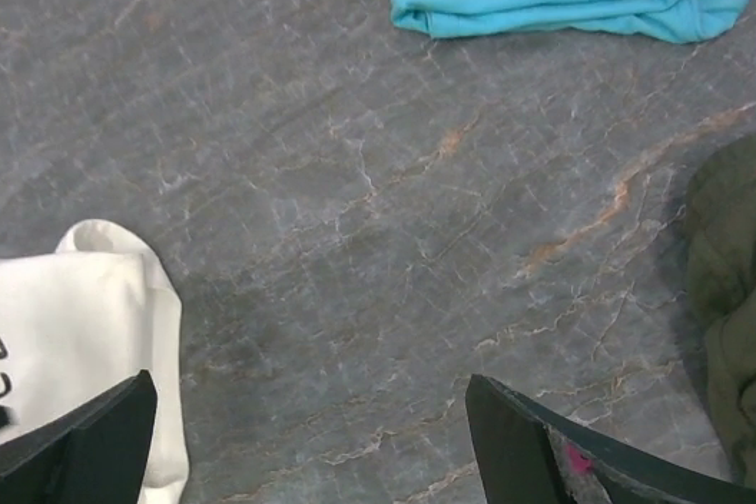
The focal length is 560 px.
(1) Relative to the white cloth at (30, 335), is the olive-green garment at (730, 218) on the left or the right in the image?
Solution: right
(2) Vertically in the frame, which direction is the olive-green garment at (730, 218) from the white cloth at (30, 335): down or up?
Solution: up
